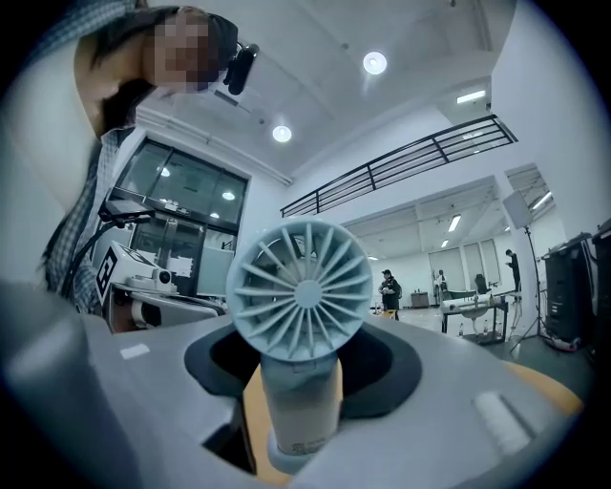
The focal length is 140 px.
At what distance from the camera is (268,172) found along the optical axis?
13.199ft

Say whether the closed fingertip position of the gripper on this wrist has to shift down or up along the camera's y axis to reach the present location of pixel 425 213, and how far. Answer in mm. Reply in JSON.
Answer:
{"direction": "up", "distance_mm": 607}

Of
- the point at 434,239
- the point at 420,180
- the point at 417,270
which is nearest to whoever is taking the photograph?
the point at 420,180

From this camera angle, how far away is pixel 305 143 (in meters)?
3.393

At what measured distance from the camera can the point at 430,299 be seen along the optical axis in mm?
3708

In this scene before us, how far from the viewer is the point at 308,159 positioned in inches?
148.94

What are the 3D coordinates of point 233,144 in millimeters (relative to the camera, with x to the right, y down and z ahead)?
(-1937, -2634, 3279)

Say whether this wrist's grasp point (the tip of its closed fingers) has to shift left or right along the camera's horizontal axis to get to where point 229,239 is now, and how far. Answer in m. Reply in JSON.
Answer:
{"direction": "left", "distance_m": 1.884}

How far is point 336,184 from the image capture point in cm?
310.1

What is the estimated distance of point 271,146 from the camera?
348.0 cm

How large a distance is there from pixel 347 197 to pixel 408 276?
3.844m

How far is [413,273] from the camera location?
4299 mm

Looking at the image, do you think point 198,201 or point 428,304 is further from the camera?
point 428,304

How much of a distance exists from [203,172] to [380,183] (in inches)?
162.07

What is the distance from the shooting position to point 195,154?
111.85 inches

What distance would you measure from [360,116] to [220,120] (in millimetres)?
3387

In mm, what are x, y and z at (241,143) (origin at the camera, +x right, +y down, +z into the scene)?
(-1730, -2661, 3320)

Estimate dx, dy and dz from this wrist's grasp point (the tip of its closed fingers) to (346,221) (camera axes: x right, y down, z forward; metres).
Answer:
(0.791, -0.431, 2.538)

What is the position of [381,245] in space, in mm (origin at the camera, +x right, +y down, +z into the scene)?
(2388, 150, 4168)

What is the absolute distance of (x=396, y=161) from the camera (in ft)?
7.296

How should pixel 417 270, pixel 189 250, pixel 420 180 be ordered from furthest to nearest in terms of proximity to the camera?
pixel 417 270
pixel 189 250
pixel 420 180

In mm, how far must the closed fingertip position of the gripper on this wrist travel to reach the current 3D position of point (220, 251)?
3616

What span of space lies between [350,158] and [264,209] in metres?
2.570

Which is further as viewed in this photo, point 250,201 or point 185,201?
point 250,201

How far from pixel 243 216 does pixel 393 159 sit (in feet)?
11.607

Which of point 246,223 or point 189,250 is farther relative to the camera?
point 246,223

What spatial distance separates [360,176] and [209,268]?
3786 mm
